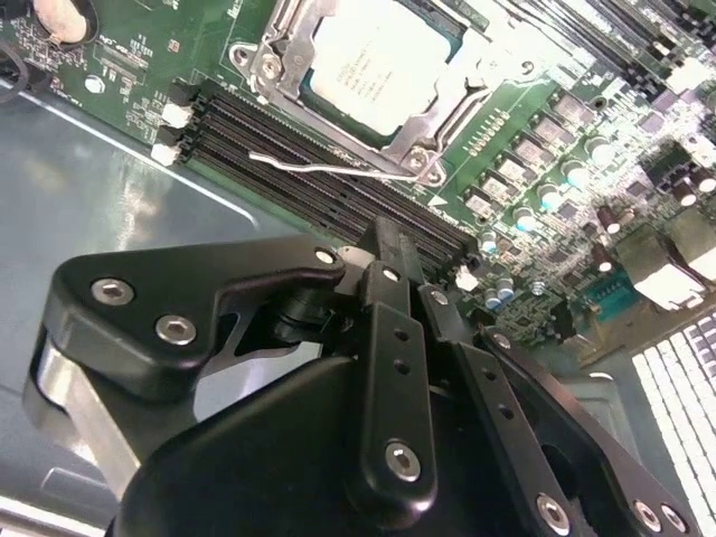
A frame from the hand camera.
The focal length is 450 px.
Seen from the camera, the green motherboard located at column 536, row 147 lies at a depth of 0.175 m.
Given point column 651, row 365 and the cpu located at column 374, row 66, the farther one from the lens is point column 651, row 365.
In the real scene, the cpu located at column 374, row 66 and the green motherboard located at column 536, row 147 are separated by 0.071 m, point to point.
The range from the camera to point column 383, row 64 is 0.162 m.
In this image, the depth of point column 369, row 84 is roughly 0.168 m.
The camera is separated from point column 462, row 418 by 0.088 m.
